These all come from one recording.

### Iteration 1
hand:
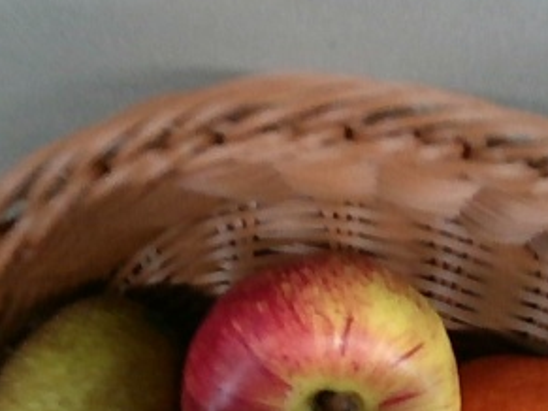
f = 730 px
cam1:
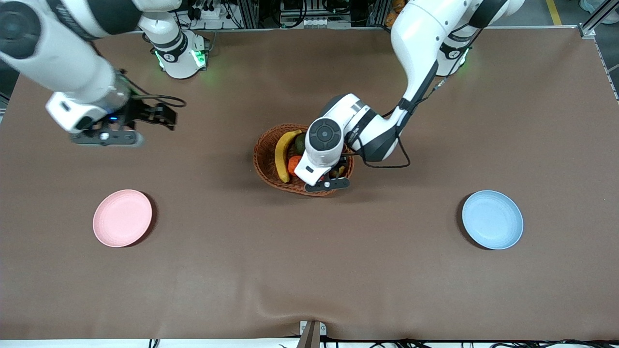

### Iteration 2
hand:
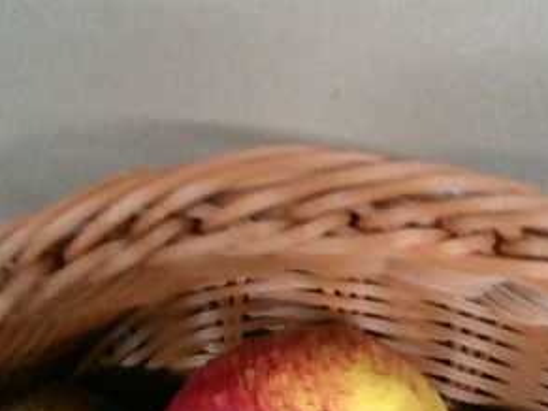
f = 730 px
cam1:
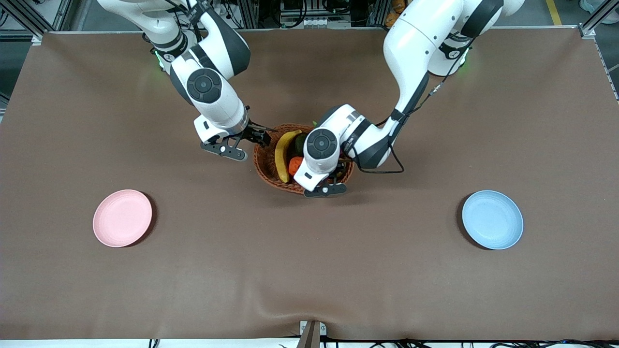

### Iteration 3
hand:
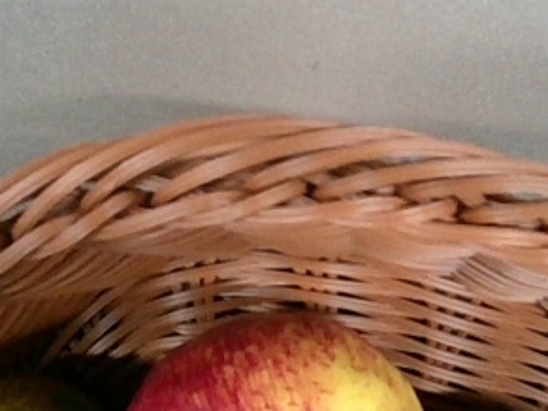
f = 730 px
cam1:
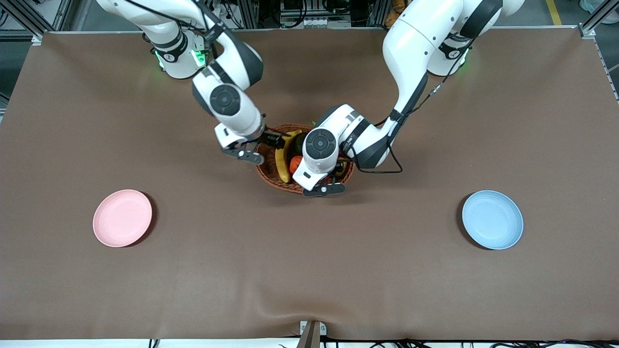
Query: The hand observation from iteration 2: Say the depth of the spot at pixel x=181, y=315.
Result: I'd say 7.5 inches.
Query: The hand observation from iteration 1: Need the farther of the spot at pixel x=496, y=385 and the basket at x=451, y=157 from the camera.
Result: The spot at pixel x=496, y=385.
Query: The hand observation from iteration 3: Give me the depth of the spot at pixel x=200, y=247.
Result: It's roughly 6.4 inches from the lens.
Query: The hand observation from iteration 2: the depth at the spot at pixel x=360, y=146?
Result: Approximately 7.4 inches.
